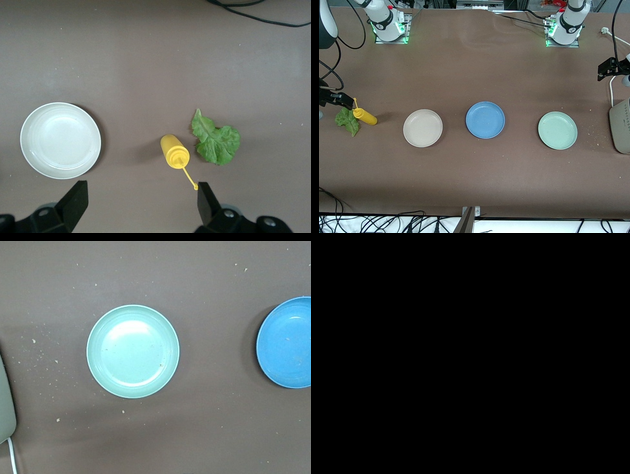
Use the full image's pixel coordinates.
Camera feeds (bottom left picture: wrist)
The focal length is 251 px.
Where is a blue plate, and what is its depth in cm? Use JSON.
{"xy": [295, 342], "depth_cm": 55.3}
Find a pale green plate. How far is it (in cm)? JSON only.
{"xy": [133, 351], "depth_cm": 55.1}
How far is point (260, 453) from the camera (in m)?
0.601
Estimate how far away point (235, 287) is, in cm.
53.9
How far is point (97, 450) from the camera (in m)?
0.590
